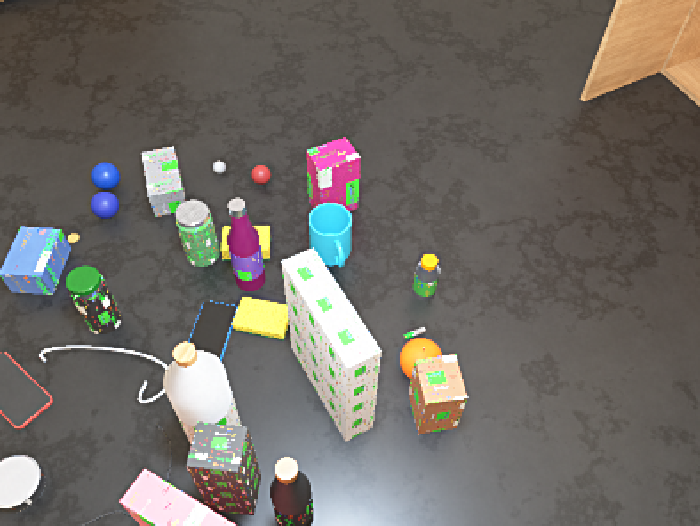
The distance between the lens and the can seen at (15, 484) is 108 cm.
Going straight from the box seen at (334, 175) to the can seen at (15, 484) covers 78 cm.
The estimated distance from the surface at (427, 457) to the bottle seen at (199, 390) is 43 cm.
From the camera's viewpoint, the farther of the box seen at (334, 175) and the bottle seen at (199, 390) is the box.
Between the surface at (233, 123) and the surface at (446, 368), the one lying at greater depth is the surface at (233, 123).
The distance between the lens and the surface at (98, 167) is 145 cm.
